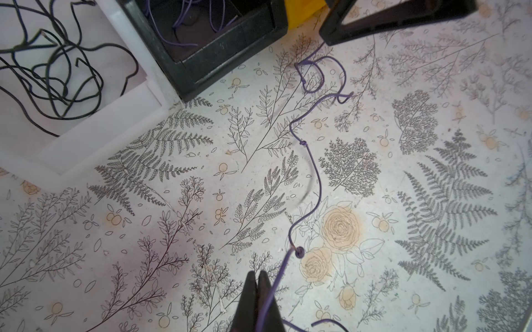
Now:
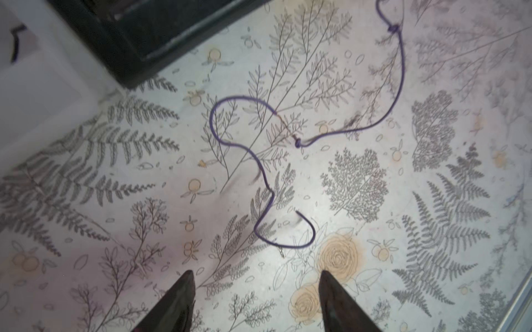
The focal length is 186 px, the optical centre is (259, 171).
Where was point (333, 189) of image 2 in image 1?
[330, 170]
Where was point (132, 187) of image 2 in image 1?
[182, 169]
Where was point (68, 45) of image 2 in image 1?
[159, 77]
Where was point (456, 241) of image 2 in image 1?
[458, 217]
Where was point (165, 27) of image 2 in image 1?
[208, 65]
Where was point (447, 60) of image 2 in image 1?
[419, 67]
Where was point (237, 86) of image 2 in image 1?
[251, 100]
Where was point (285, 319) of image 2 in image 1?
[297, 279]
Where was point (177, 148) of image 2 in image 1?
[211, 142]
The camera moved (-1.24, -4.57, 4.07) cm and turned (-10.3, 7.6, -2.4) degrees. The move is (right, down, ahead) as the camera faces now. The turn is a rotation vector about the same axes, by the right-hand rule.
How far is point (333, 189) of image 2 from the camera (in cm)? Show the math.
In image 1: (330, 170)
Lens distortion: small
Corrected for the turn = (330, 170) rotated by (10.3, -7.6, 2.4) degrees = (304, 139)
Shift in y = 139 - 189 = -50 px
Pixels from centre = 139 - 171 = -32 px
Depth = (focal length * move down - pixels from centre * move ahead) / shift = (186 * (-4.57) - (-32) * 4.07) / (-50) = (-850.02 - (-130.24)) / (-50) = -719.78 / (-50) = 14.4 cm
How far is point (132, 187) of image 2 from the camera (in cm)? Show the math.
In image 1: (182, 169)
Lens distortion: small
Corrected for the turn = (182, 169) rotated by (10.3, -7.6, 2.4) degrees = (150, 130)
Shift in y = 130 - 187 = -57 px
Pixels from centre = 130 - 171 = -41 px
Depth = (focal length * move down - pixels from centre * move ahead) / shift = (186 * (-4.57) - (-41) * 4.07) / (-57) = (-850.02 - (-166.87)) / (-57) = -683.15 / (-57) = 12.0 cm
